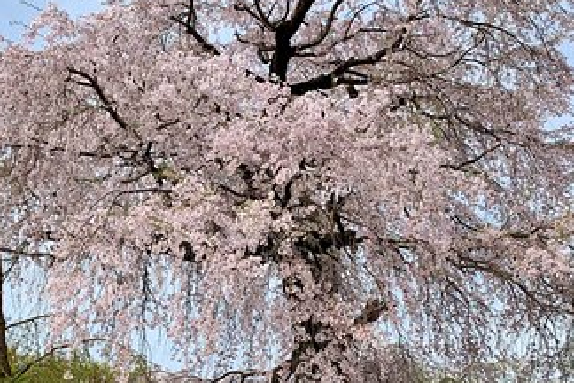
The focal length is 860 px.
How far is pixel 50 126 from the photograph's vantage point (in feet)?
30.2

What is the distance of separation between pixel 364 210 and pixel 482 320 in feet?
8.63

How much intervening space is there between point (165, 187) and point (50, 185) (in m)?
1.36

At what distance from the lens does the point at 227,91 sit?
8357 millimetres

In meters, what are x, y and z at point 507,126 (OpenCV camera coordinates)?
(2.67, -0.77, 10.60)

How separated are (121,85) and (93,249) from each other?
7.05 feet

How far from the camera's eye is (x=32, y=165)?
9.08 m

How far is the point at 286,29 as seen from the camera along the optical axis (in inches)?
404

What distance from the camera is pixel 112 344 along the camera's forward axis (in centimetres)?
757

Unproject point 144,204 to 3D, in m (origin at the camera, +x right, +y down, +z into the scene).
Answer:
(-1.32, 0.12, 7.90)

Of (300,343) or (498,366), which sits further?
(498,366)

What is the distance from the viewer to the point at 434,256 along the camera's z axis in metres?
8.54

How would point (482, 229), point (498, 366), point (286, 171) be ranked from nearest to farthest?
point (286, 171)
point (482, 229)
point (498, 366)

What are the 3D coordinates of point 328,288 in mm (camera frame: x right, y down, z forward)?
(406, 945, 8364)

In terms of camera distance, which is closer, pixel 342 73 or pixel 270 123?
pixel 270 123

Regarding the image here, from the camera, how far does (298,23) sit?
10261 mm

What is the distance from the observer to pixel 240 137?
7766 mm

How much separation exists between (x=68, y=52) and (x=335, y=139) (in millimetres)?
3136

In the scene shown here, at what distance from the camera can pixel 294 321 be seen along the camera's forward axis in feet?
25.7

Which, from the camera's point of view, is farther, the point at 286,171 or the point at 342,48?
the point at 342,48

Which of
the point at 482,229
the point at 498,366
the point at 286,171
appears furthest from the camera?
the point at 498,366

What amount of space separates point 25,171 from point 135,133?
4.13 ft

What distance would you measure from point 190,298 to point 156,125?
1900mm
